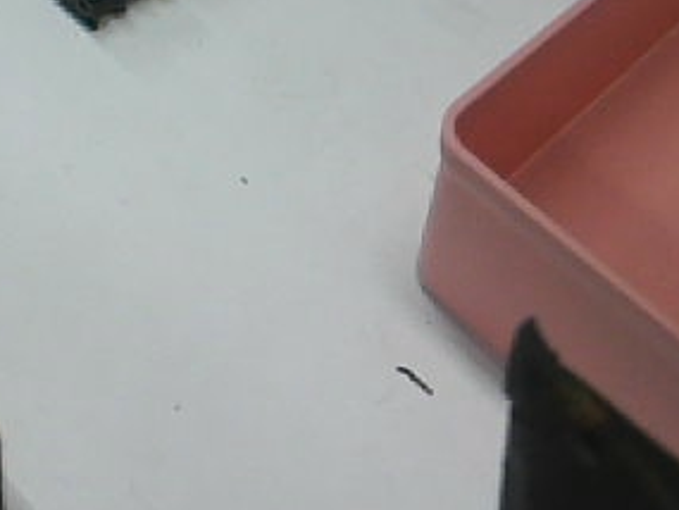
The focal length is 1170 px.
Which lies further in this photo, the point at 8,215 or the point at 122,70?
the point at 122,70

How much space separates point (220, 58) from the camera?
0.490 metres

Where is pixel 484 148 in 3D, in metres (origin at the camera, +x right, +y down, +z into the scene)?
(0.051, -0.038, 0.421)

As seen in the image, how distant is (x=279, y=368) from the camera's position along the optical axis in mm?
431

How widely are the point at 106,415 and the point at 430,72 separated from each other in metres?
0.201

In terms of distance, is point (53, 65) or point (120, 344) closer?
point (120, 344)

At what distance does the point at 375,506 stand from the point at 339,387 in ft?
0.141

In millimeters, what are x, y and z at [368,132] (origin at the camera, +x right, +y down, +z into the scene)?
(12, -50, 484)

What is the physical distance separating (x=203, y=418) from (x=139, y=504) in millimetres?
37

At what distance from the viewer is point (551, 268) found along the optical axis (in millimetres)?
369

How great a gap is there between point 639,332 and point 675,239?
0.128 m

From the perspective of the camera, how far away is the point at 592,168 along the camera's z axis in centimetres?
48.4

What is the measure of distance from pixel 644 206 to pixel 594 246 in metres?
0.029

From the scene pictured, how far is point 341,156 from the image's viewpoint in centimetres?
47.6

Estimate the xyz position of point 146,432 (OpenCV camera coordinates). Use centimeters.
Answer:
(-6.8, 6.2, 41.3)

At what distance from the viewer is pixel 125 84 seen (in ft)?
1.561

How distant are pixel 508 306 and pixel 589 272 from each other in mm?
58

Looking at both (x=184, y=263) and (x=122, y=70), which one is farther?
(x=122, y=70)

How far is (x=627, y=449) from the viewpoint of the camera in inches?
3.82

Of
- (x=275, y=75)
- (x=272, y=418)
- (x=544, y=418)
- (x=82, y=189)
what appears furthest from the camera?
(x=275, y=75)

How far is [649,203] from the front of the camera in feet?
1.577

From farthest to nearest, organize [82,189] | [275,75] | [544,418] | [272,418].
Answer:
1. [275,75]
2. [82,189]
3. [272,418]
4. [544,418]

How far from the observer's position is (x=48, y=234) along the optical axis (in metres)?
0.440
